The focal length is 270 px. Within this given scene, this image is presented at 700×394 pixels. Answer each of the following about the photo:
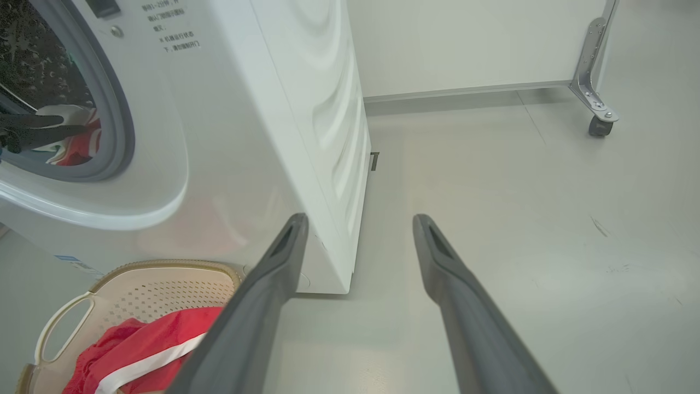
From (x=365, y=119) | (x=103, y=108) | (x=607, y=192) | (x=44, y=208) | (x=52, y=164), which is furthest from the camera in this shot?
(x=365, y=119)

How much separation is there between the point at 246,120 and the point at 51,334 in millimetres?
469

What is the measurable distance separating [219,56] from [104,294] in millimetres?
482

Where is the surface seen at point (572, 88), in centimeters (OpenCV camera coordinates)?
(64.1, -35.1, 72.2)

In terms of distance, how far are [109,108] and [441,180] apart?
2.059ft

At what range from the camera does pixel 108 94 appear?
0.248 meters

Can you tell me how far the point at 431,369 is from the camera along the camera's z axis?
397mm

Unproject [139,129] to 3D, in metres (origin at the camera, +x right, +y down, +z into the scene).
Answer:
(-0.216, -0.088, 0.279)

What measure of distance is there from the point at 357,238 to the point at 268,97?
0.370 metres

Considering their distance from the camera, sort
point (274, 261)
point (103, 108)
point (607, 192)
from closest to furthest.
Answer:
1. point (274, 261)
2. point (103, 108)
3. point (607, 192)

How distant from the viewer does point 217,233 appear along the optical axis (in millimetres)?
371

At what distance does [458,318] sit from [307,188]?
0.868 ft

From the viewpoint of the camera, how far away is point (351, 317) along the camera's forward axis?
477 millimetres

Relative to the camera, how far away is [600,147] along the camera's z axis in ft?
2.053

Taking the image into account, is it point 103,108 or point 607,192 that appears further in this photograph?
point 607,192

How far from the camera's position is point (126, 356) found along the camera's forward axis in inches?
15.11

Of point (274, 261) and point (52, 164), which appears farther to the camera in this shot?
point (52, 164)

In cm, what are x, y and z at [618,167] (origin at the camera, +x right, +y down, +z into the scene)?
(62.2, -10.4, 57.5)

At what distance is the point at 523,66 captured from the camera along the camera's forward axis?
708mm

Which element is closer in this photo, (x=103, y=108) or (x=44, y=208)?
(x=103, y=108)

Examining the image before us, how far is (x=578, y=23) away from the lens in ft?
2.024

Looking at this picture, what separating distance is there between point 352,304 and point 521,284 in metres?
0.299

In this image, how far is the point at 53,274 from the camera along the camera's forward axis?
70.8cm
